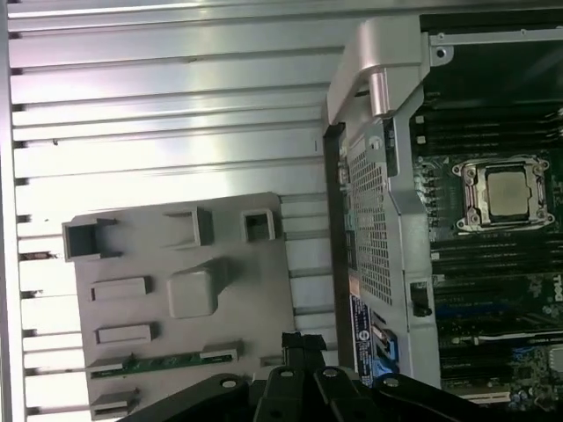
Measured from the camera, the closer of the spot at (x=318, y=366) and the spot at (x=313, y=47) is the spot at (x=318, y=366).
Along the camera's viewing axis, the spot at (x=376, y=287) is 25.6 cm out.
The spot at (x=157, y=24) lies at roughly 37.1 cm from the camera.
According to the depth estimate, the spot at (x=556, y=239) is 35.4 cm from the camera.
